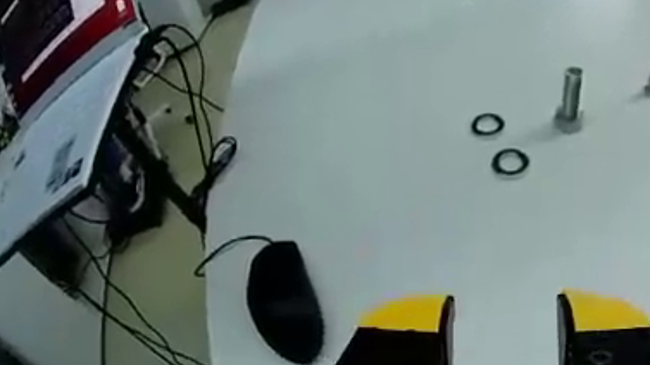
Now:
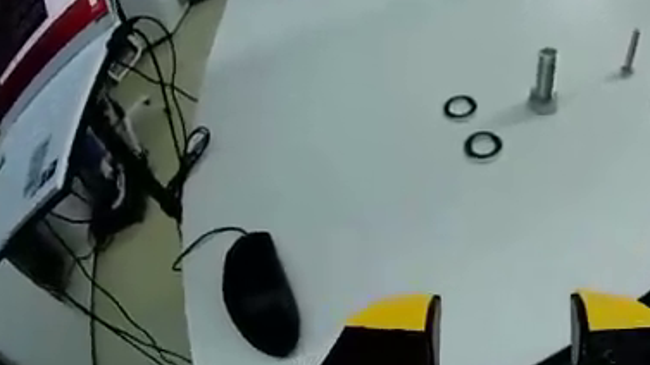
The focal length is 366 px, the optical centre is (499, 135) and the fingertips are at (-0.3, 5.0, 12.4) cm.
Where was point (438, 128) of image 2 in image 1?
[464, 145]
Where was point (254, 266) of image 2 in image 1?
[279, 273]
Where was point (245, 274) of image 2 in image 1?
[270, 281]
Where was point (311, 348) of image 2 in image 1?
[333, 354]
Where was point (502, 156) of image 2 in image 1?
[528, 173]
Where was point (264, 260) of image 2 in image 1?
[290, 269]
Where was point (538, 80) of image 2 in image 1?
[564, 99]
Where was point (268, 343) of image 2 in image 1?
[290, 350]
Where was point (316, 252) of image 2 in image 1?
[341, 262]
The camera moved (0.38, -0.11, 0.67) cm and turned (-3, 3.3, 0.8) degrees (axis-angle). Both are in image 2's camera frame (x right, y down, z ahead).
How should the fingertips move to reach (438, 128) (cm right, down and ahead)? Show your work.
Match in image 1: (464, 145)
Lens distortion: small
Without the rotation = (464, 145) rotated by (3, -3.3, -0.8) degrees = (443, 126)
Parallax in x = 443 - 438 = 5 px, too small to triangulate
Depth ≈ 36.4 cm
Right of the camera = (x - centre x) · depth / focal length = (438 - 499) · 36.4 / 366 = -6.1 cm
Down from the camera = (y - centre y) · depth / focal length = (128 - 135) · 36.4 / 366 = -0.7 cm
Offset = (right, down, depth) - fingertips = (-6.1, -0.7, 36.4) - (-0.3, 5.0, 12.4) = (-5.8, -5.7, 24.0) cm
Between the fingers? no
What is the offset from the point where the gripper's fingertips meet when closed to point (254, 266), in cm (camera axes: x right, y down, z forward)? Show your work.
Match in image 1: (279, 273)
Lens distortion: too large to triangulate
Depth ≈ 23.9 cm
Right of the camera ≈ -20.3 cm
Down from the camera ≈ 10.8 cm
Offset = (right, down, depth) - fingertips = (-20.3, 10.8, 23.9) - (-0.3, 5.0, 12.4) = (-20.0, 5.8, 11.5) cm
Between the fingers? no
